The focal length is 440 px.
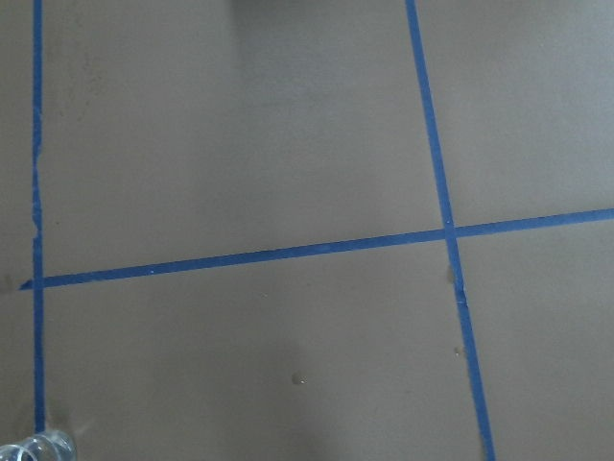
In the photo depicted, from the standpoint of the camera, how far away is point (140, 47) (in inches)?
18.47

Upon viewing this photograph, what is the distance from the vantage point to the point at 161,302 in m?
0.42

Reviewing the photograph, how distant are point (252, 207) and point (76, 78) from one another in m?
0.24

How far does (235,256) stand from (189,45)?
0.755 ft

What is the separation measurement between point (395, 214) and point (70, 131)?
342 mm

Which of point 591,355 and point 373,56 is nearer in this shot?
point 591,355

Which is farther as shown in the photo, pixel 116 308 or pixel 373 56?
pixel 373 56

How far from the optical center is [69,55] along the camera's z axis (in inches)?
18.55

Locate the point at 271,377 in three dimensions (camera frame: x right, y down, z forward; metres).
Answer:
(-0.033, 0.137, 0.408)

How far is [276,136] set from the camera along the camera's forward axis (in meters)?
0.45

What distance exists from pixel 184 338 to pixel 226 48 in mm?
297

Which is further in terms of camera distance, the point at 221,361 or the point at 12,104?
the point at 12,104

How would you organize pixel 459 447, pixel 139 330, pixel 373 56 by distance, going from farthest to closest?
pixel 373 56
pixel 139 330
pixel 459 447

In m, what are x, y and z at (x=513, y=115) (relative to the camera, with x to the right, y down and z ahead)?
(0.204, -0.112, 0.439)

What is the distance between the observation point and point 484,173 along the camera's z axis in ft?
1.41

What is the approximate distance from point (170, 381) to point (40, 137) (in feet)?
0.93

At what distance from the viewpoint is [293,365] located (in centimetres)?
40.9

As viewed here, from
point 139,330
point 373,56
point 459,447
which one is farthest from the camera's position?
point 373,56

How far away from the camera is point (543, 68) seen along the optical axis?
0.45 metres

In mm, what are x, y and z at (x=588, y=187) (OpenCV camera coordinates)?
(269, -40, 425)

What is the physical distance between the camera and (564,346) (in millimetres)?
402

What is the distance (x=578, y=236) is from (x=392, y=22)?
0.28 meters

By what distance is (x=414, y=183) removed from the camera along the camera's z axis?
43.2cm
